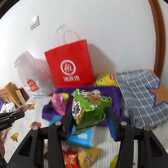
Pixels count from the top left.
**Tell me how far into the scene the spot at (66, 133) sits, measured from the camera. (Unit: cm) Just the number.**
6.5

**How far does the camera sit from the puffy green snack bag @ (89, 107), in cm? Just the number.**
8.1

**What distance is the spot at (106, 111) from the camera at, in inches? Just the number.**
3.9

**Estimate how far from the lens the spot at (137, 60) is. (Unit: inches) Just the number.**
16.4

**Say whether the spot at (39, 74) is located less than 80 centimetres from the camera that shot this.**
Yes.

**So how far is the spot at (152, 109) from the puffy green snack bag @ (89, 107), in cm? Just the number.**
30.7

